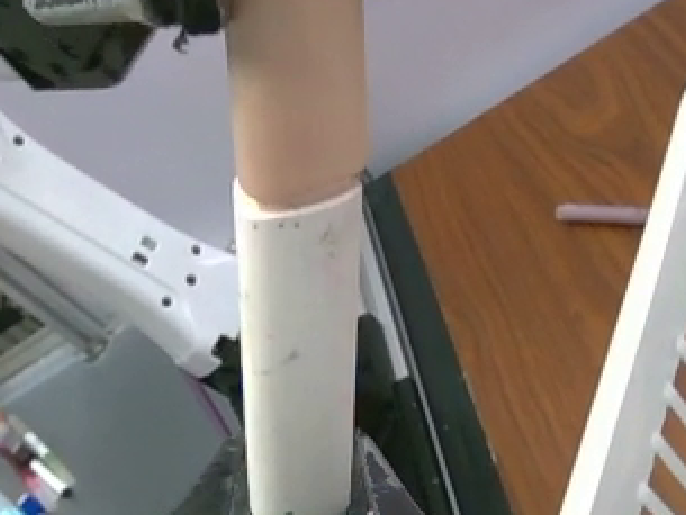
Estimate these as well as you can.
What distance separates the spot at pixel [145, 232] from the white barrel seen at [298, 421] (centimeters)? -> ~40 centimeters
The white barrel seen at [298, 421] is how far from the camera (centimeters)? -> I'd say 10 centimeters.
In the actual world, the spot at pixel [309, 3] is how far from the spot at pixel [64, 401] (centimeters)? -> Approximately 81 centimeters.
quick q: the spot at pixel [392, 223] farther from cam than the spot at pixel [37, 351]? -> no
How much larger is the depth of the spot at pixel [57, 363] than that of the spot at pixel [309, 3] (centimeters)? -> The spot at pixel [57, 363] is 80 centimeters farther back.
